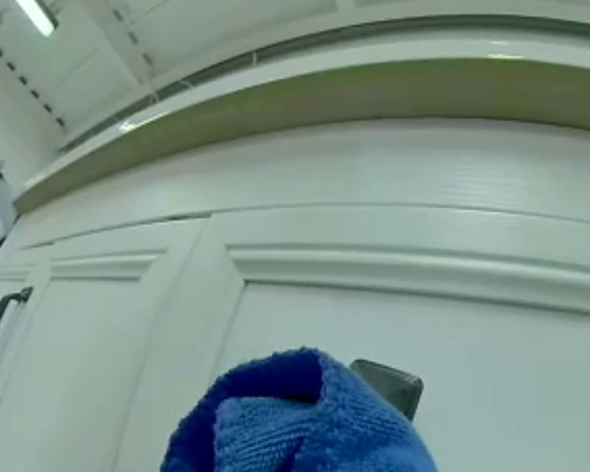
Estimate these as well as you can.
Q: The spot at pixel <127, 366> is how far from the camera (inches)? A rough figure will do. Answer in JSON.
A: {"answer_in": 7}
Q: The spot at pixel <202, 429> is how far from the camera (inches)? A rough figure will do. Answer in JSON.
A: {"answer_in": 4}
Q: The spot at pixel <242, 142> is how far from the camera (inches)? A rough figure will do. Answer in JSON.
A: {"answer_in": 12}
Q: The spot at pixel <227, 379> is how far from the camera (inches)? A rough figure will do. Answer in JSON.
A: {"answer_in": 4}
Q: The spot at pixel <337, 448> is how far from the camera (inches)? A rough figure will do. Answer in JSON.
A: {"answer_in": 3}
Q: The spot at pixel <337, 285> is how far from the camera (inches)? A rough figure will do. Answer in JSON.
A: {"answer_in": 6}
